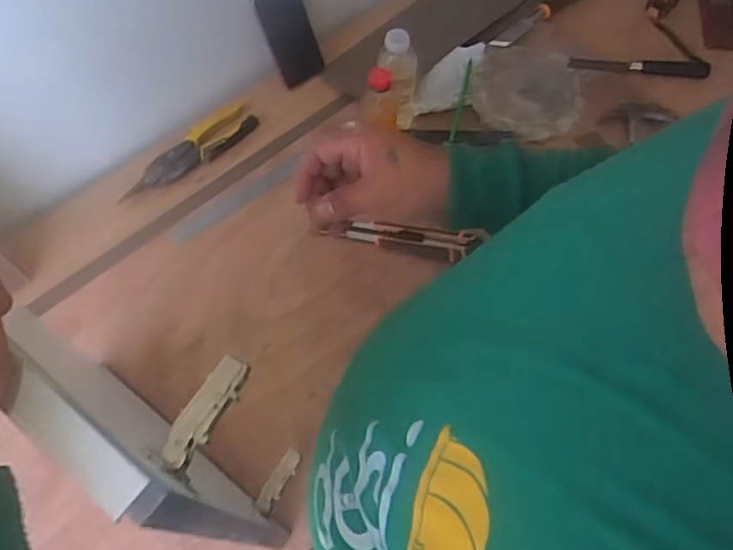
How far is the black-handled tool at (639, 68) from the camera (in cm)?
104.7
